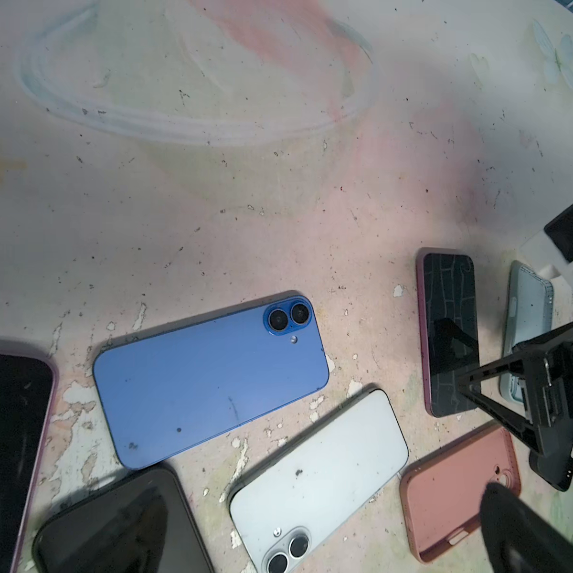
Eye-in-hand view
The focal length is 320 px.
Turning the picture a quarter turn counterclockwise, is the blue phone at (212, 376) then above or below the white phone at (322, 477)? below
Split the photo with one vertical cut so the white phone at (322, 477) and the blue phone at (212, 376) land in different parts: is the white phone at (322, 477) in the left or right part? right
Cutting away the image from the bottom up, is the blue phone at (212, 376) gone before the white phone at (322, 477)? no
